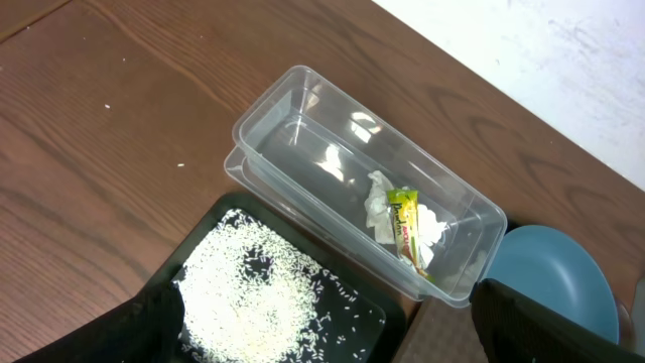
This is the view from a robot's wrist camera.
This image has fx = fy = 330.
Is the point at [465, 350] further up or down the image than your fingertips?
Down

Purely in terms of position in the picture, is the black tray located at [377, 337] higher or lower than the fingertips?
Lower

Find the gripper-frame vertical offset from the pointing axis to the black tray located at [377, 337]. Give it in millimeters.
down: 282

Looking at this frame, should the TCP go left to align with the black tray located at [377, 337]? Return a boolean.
False

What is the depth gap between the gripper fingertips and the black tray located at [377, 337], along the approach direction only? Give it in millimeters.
211

